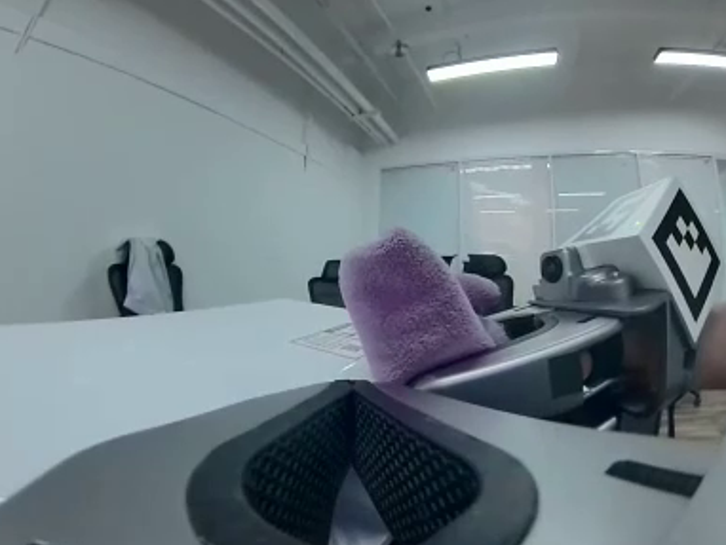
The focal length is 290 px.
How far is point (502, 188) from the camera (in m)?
3.357
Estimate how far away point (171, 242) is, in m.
1.720
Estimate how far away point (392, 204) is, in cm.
396.8
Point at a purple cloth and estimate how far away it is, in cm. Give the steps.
Position in the image: (417, 323)
Edges: (355, 324), (459, 283)
Span in pixels = √((459 - 355)² + (324 - 283)²) = 112 px
Physical span ≈ 5.1 cm
Distance from the camera = focal length × physical span / span in pixels = 290 × 5.1 / 112 = 13.2 cm
